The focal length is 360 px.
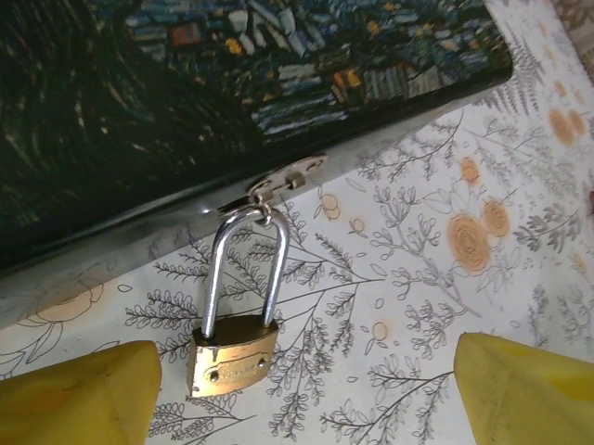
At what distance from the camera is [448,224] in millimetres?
228

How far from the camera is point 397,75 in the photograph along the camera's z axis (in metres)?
0.102

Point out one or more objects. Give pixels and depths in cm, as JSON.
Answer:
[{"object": "padlock", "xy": [232, 358], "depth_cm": 12.0}, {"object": "box", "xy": [186, 93], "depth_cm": 6.9}]

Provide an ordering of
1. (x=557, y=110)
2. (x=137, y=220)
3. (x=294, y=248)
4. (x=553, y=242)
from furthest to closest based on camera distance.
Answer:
(x=557, y=110)
(x=553, y=242)
(x=294, y=248)
(x=137, y=220)

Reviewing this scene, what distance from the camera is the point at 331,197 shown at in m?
0.188

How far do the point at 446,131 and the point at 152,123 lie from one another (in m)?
0.237

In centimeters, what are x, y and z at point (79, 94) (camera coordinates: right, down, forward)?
(-3.6, -2.1, 5.9)

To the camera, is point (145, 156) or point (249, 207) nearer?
point (145, 156)

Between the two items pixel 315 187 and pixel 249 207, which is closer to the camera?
pixel 249 207

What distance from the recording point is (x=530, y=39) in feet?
1.230

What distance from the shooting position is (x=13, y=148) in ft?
0.172

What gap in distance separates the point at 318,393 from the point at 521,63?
36.4cm

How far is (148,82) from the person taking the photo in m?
0.065

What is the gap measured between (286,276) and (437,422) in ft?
0.360

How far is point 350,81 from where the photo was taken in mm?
92

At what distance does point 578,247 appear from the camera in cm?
30.2

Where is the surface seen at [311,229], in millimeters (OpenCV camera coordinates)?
(5, 3, 177)

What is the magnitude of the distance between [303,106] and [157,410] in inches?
4.46
